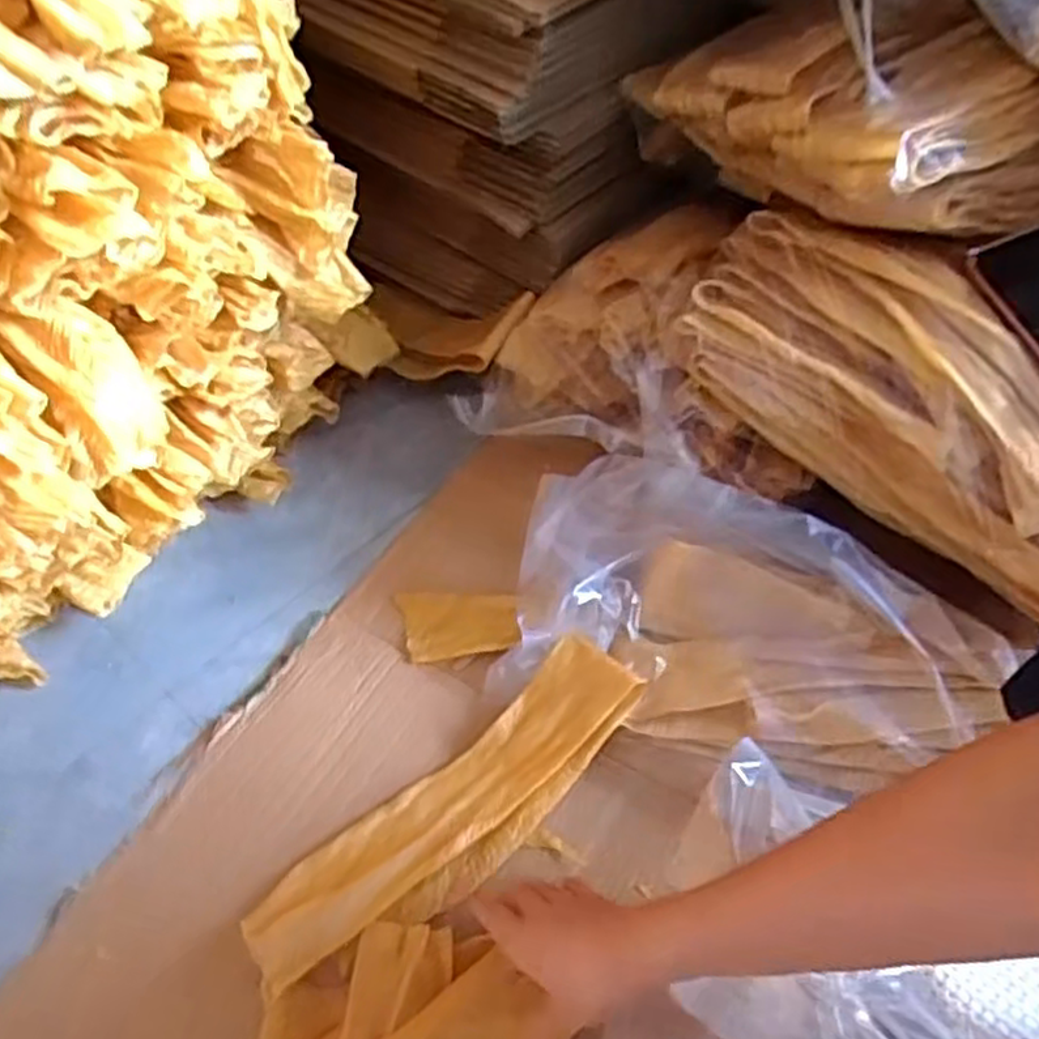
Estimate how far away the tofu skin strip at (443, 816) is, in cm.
65.0
